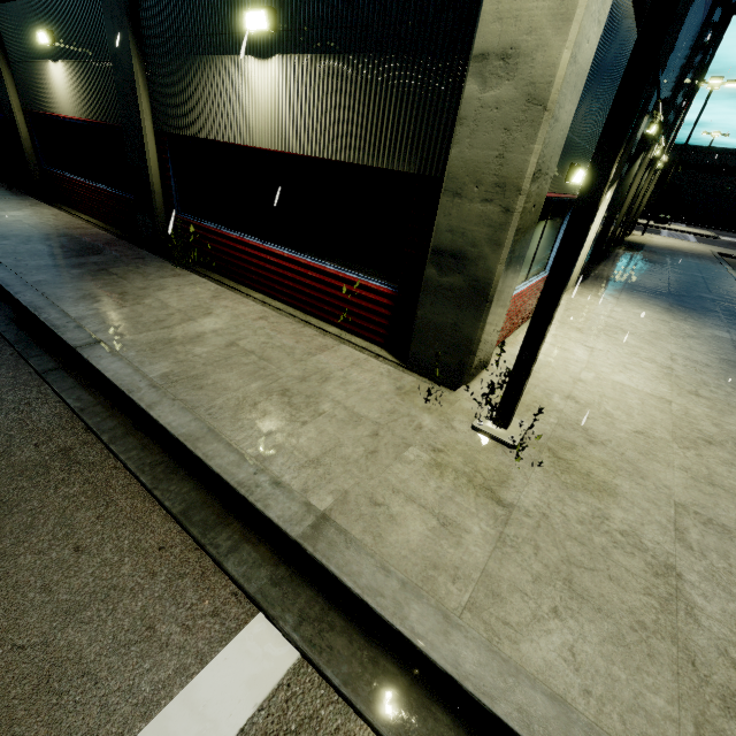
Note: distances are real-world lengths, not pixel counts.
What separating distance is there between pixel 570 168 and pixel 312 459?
19.5ft

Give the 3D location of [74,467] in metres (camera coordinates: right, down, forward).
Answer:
(-2.74, 0.93, 3.43)

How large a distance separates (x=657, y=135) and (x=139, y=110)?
18.0m

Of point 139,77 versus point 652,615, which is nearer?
point 652,615

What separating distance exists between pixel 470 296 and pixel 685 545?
322 cm

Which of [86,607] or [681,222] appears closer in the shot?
[86,607]

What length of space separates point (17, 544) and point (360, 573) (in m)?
2.59

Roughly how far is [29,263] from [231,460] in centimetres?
689

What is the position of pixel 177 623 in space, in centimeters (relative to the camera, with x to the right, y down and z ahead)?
(-127, 171, 246)

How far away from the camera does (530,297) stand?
294 inches

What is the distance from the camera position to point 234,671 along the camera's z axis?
7.48 ft

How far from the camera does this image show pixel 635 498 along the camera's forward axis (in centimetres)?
367

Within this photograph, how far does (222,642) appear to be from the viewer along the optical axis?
2.40 meters

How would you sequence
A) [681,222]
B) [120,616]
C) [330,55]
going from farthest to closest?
[681,222] > [330,55] > [120,616]

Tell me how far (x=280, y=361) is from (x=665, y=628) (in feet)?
14.9

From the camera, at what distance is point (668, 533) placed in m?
3.34

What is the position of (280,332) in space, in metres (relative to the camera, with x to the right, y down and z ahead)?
(-1.39, -0.56, 5.83)

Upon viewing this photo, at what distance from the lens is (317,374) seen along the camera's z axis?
4.91 m

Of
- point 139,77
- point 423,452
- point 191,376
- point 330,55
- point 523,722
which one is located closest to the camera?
point 523,722

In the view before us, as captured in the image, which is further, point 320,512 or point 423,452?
point 423,452

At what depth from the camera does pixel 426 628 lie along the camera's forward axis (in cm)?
237

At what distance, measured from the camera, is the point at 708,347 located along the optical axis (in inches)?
312

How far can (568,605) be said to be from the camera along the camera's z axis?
2.64 meters
